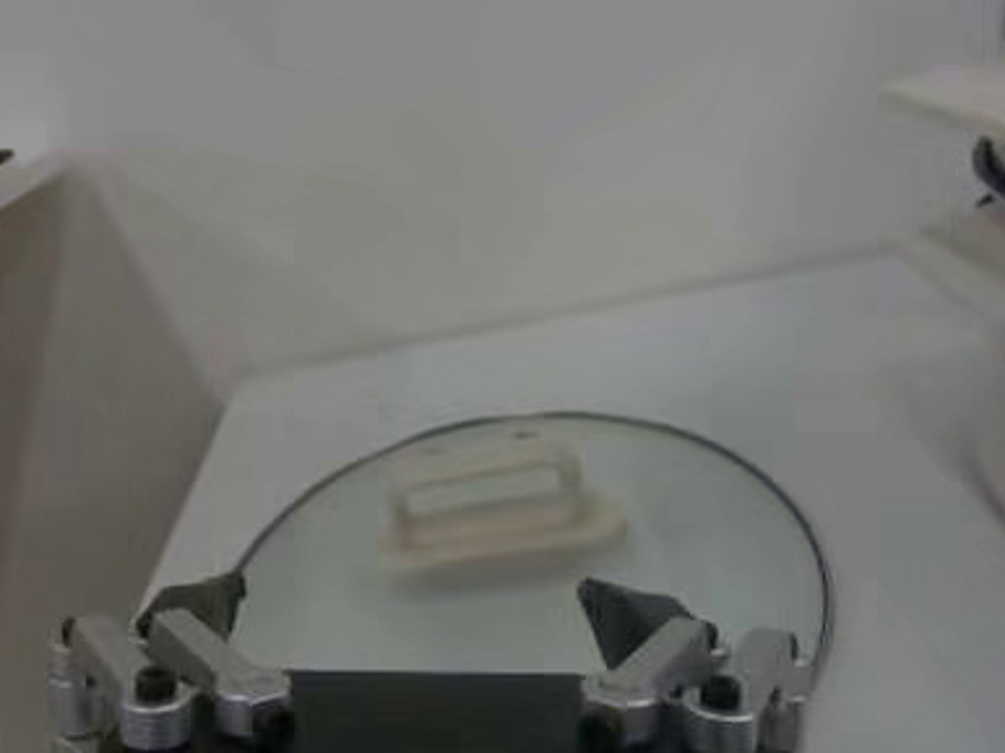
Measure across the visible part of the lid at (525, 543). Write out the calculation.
Physical size ≈ 27.3 cm
Edge pixels: (259, 543), (816, 543)
Apparent size = 816 - 259 = 557 px
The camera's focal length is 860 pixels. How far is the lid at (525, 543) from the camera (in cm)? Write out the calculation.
Distance = focal length * physical size / apparent size = 860 * 27.3 / 557 = 42.2 cm
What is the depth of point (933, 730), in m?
0.289
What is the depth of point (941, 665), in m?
0.308
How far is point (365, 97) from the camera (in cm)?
57.7
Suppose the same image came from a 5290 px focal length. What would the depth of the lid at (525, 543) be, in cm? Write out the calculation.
Distance = focal length * physical size / apparent size = 5290 * 27.3 / 557 = 259.3 cm
